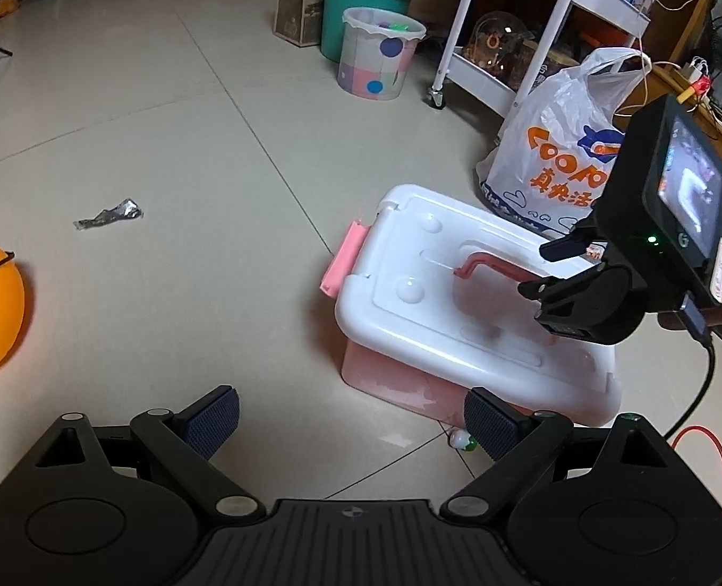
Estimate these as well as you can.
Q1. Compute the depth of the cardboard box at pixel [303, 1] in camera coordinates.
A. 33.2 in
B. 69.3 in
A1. A

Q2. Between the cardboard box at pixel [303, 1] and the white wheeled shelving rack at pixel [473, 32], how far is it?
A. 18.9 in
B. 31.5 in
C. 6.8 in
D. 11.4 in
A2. A

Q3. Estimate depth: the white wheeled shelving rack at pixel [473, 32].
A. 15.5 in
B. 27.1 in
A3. B

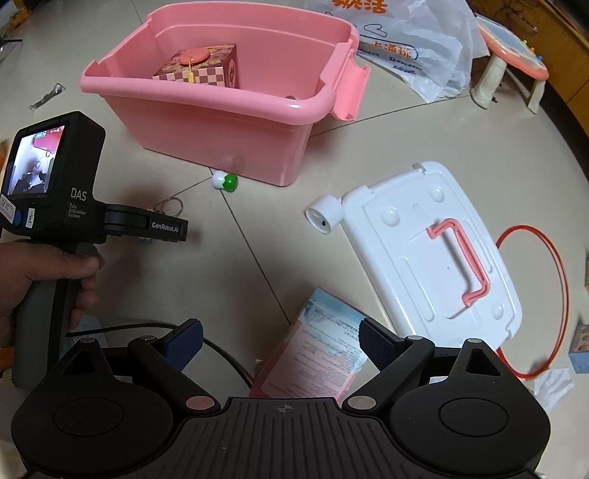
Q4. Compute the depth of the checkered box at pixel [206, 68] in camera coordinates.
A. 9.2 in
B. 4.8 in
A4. A

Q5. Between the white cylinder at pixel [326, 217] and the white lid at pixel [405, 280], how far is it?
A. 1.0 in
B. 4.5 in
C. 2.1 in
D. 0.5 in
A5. B

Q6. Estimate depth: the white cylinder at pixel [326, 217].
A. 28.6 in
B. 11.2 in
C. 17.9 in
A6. B

